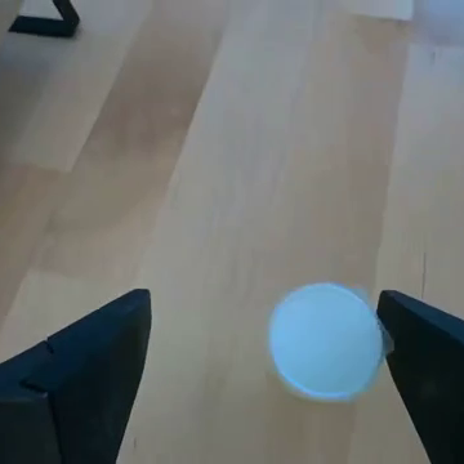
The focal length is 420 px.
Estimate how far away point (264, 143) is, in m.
0.192
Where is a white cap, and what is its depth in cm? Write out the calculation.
Pixel: (324, 328)
Edges: (326, 282), (326, 400)
Span in the image = 400 − 282 = 118 px
Physical span ≈ 2.6 cm
Depth = focal length × physical span ÷ span in the image = 420 × 2.6 ÷ 118 = 9.3 cm
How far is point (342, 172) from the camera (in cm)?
18.2
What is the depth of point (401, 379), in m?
0.092
